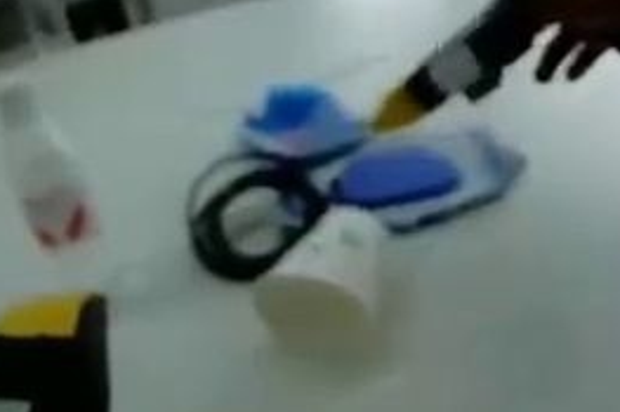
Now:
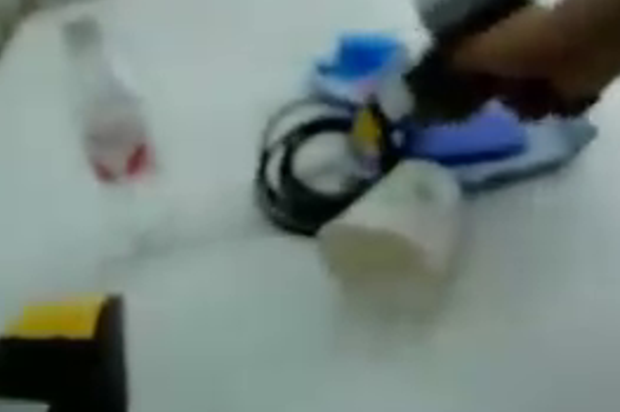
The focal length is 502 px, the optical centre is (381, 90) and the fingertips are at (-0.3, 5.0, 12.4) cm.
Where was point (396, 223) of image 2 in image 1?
[328, 271]
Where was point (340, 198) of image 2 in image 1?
[269, 254]
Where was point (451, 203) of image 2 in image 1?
[378, 249]
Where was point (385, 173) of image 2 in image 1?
[313, 223]
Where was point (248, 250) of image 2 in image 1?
[188, 308]
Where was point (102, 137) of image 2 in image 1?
[40, 203]
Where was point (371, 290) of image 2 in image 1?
[308, 340]
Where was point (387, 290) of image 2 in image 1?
[324, 339]
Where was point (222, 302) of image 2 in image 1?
[167, 360]
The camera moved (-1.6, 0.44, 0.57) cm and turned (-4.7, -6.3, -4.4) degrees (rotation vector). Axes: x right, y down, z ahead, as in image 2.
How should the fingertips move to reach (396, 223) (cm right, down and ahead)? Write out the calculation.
Match in image 1: (328, 271)
Lens distortion: too large to triangulate
Depth ≈ 26.6 cm
Right of the camera ≈ 0.8 cm
Down from the camera ≈ 7.2 cm
Offset = (right, down, depth) - fingertips = (0.8, 7.2, 26.6) - (-0.3, 5.0, 12.4) = (1.1, 2.2, 14.2) cm
Would closing now pinch that exact spot? no
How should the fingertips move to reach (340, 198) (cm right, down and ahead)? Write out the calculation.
Match in image 1: (269, 254)
Lens distortion: too large to triangulate
Depth ≈ 36.0 cm
Right of the camera ≈ -3.0 cm
Down from the camera ≈ 7.9 cm
Offset = (right, down, depth) - fingertips = (-3.0, 7.9, 36.0) - (-0.3, 5.0, 12.4) = (-2.7, 2.9, 23.6) cm
Would closing now pinch that exact spot? no
